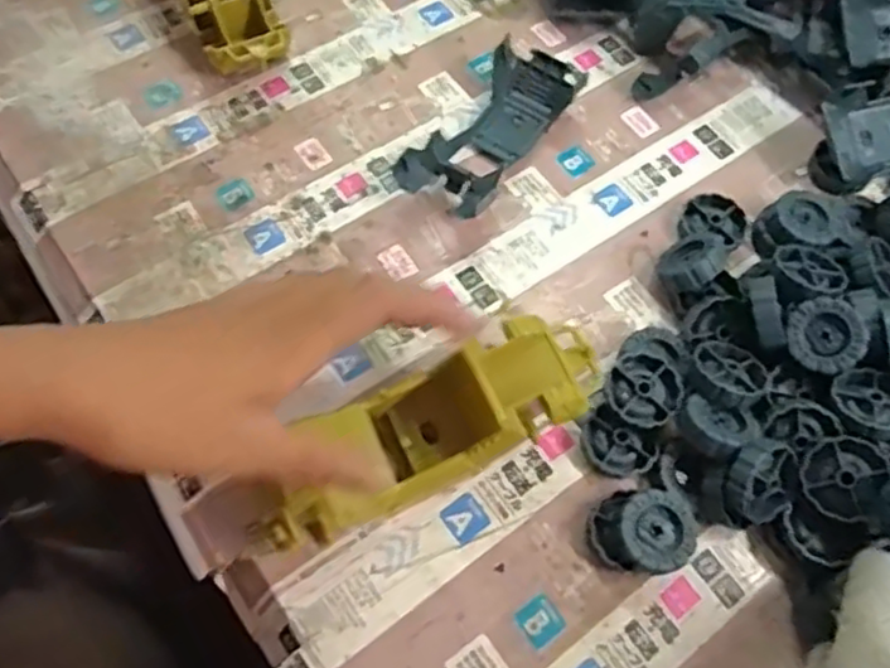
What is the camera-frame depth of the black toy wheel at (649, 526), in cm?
38.9
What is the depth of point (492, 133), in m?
0.47
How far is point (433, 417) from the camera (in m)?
0.35
